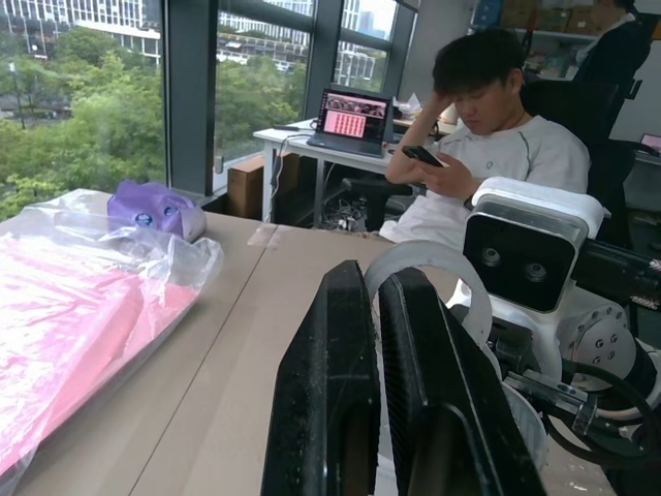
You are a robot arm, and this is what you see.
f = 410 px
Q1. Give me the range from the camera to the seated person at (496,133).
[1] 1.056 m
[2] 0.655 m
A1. 1

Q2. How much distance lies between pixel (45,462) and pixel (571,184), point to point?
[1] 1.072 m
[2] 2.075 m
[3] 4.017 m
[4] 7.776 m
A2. 1

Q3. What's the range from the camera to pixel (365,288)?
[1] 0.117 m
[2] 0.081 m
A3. 2

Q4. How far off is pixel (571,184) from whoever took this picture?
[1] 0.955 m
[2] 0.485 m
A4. 1

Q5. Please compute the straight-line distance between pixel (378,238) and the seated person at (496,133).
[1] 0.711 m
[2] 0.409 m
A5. 2

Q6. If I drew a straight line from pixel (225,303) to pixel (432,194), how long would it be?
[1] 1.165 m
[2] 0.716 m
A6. 2

